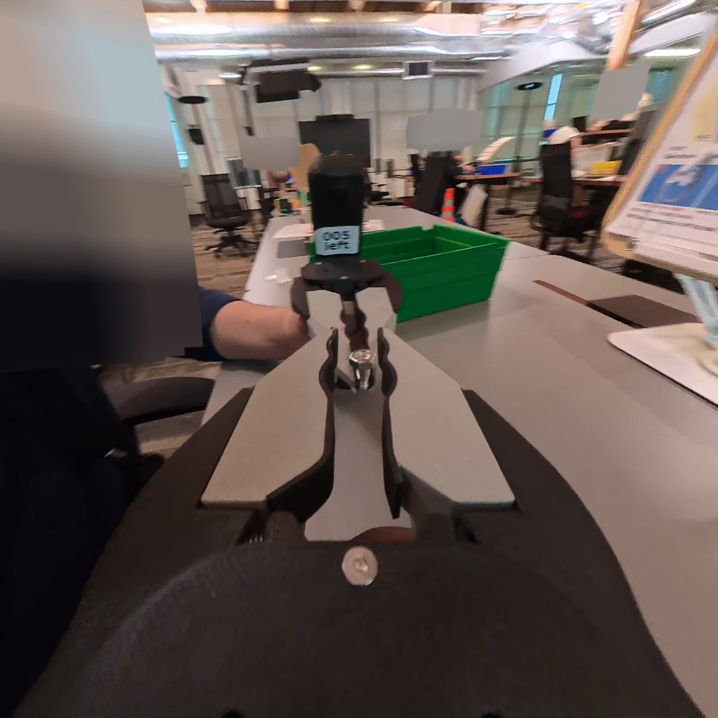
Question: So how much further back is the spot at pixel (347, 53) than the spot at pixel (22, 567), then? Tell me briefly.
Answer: by 15.3 ft

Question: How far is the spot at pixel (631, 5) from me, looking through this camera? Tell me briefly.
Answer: Depth: 12.7 ft.

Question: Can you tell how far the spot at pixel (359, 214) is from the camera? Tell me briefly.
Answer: Approximately 0.8 ft.

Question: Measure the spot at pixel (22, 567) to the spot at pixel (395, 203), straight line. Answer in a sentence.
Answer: I'd say 14.5 ft.

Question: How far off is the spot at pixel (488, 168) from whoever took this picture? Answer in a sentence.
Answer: I'd estimate 13.1 ft.

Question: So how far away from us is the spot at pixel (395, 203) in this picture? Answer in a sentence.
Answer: Its depth is about 13.1 ft.

